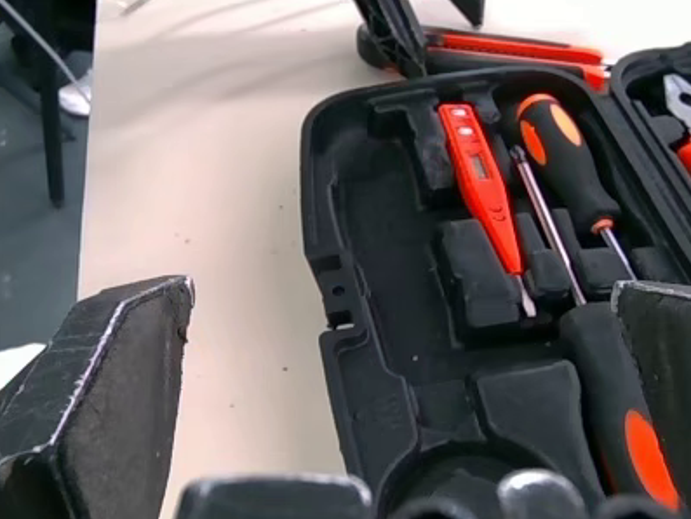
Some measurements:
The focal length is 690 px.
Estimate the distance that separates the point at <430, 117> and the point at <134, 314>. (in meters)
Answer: Looks like 0.26 meters.
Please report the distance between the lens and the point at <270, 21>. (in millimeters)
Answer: Maybe 435 millimeters.
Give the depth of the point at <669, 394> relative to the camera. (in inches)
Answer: Estimated at 3 inches.
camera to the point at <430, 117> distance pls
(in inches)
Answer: Its depth is about 13 inches.
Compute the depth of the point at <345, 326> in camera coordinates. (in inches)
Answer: The camera is 10 inches from the point at <345, 326>.
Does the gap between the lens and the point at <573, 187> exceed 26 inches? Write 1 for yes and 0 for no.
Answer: 0
